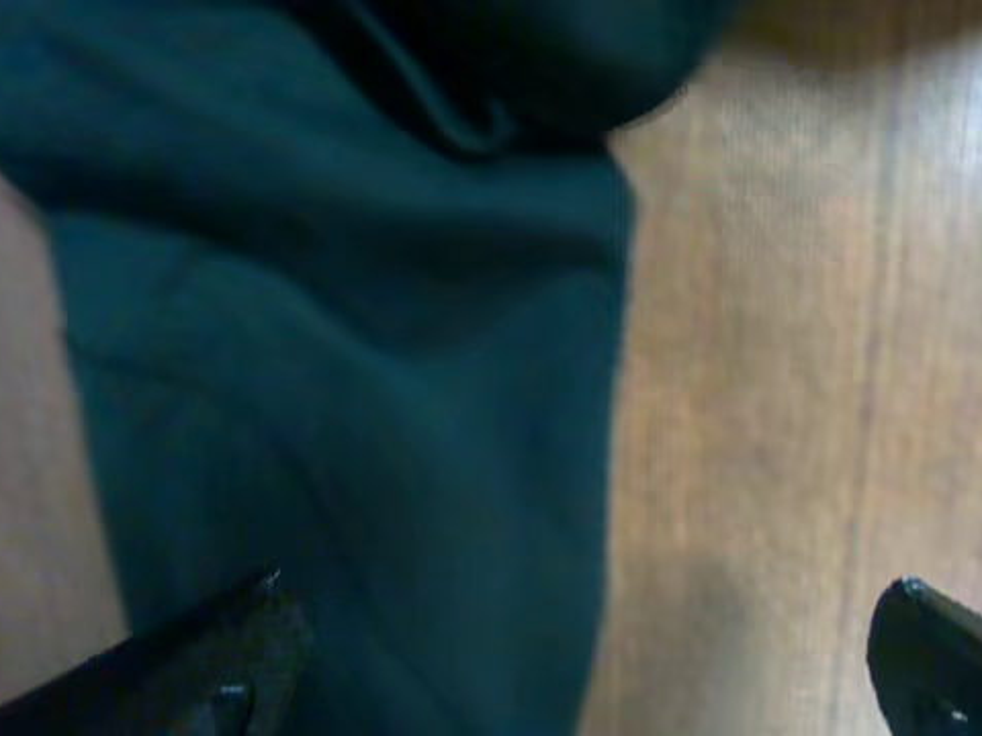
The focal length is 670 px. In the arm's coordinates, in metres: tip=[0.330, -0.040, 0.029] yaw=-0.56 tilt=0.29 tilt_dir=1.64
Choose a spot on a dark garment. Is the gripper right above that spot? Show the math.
Dark garment: at (338, 227)
Spot straight below the gripper: (619, 501)
Offset right in the picture ≈ -0.055 m
Offset up in the picture ≈ 0.053 m
Picture right, in the arm's axes = (cos(yaw), sin(yaw)) = (cos(-0.56), sin(-0.56)) = (0.847, -0.531)
Picture up, in the arm's axes = (-sin(yaw), cos(yaw)) = (0.531, 0.847)
Move = offset right × picture right + offset up × picture up = -0.055 × (0.847, -0.531) + 0.053 × (0.531, 0.847) = (-0.018, 0.074) m
Target = tip + move = (0.330, -0.040) + (-0.018, 0.074) = (0.312, 0.034) m
Distance to move = √((-0.018)² + 0.074²) = 0.076 m
Lined up (within 0.02 m)? 0.076 ≥ 0.02, so no
